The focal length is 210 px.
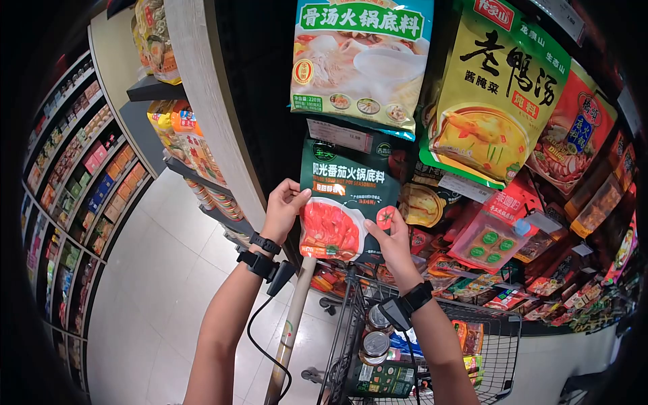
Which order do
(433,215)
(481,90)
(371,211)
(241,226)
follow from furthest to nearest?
(241,226), (433,215), (371,211), (481,90)

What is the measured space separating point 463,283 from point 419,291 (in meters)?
0.523

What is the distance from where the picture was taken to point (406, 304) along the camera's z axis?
0.316 m

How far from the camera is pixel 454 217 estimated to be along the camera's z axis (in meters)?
0.495

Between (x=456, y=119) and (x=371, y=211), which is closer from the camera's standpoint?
(x=456, y=119)

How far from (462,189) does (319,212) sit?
0.249 meters

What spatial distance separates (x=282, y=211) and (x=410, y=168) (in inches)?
11.94

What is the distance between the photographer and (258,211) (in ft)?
1.282

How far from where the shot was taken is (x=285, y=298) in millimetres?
1161

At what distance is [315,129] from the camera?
1.003 ft

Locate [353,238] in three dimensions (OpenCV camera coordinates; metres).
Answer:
(0.029, 0.057, 0.378)

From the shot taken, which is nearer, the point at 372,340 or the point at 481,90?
the point at 481,90

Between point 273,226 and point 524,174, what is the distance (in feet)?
1.938

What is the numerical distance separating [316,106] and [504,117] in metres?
0.237

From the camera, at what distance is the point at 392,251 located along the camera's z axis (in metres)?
0.336

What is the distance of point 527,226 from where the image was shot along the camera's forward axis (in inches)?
13.01

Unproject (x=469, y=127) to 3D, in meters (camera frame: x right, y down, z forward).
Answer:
(0.162, -0.098, 0.203)

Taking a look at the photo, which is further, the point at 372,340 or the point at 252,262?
the point at 372,340

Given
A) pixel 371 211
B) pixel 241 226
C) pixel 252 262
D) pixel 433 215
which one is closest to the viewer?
pixel 252 262

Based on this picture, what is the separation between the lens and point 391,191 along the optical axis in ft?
1.156

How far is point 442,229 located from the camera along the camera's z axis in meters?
0.585

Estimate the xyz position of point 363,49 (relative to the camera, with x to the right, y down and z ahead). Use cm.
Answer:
(2.7, -16.3, 16.7)

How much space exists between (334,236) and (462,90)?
0.314 m
